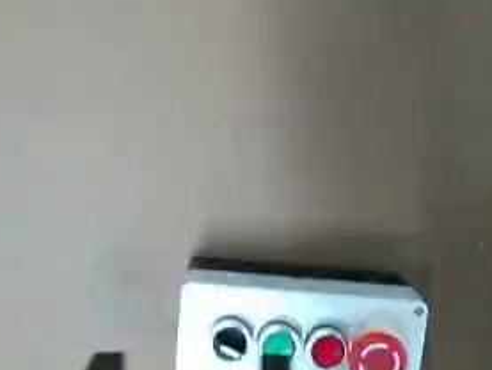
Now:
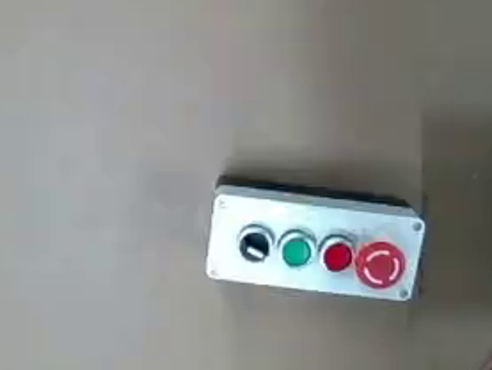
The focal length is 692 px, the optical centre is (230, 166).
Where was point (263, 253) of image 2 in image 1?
[239, 351]
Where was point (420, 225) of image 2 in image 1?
[422, 309]
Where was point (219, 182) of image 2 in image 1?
[190, 265]
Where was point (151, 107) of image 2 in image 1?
[111, 183]
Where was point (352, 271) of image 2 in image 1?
[345, 367]
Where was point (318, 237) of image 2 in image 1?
[304, 329]
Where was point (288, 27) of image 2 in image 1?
[261, 88]
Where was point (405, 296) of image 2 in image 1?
out of view
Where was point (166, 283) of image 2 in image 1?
out of view
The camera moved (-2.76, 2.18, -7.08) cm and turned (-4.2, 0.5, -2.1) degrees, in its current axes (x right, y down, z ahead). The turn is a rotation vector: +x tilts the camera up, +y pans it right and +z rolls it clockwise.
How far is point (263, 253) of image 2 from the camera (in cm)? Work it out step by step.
In image 1: (239, 351)
Lens distortion: small
Without the rotation = (239, 351) rotated by (4.2, -0.5, 2.1) degrees = (227, 298)
Disparity in y = 298 − 253 = 45 px
Pixels from centre = 298 − 166 = 132 px
Depth = (focal length × move down − pixels from centre × move ahead) ÷ disparity = (692 × 2.18 − 132 × (-7.08)) ÷ 45 = (1508.56 − (-934.56)) ÷ 45 = 2443.12 ÷ 45 = 54.3 cm
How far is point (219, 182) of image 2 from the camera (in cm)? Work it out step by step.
In image 1: (190, 265)
Lens distortion: small
Without the rotation = (190, 265) rotated by (4.2, -0.5, 2.1) degrees = (182, 212)
Disparity in x = 182 − 219 = -37 px
Pixels from centre = 182 − 230 = -48 px
Depth = (focal length × move right − pixels from centre × move ahead) ÷ disparity = (692 × (-2.76) − (-48) × (-7.08)) ÷ (-37) = (-1909.92 − 339.84) ÷ (-37) = -2249.76 ÷ (-37) = 60.8 cm
